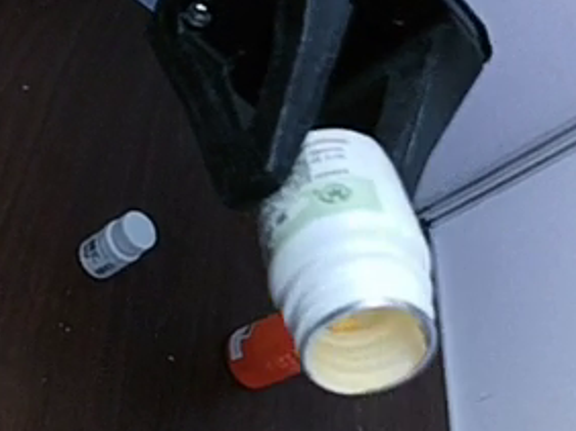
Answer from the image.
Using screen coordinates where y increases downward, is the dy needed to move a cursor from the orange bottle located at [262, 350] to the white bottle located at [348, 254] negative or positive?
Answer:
Negative
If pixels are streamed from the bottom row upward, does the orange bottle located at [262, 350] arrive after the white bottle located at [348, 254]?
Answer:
No
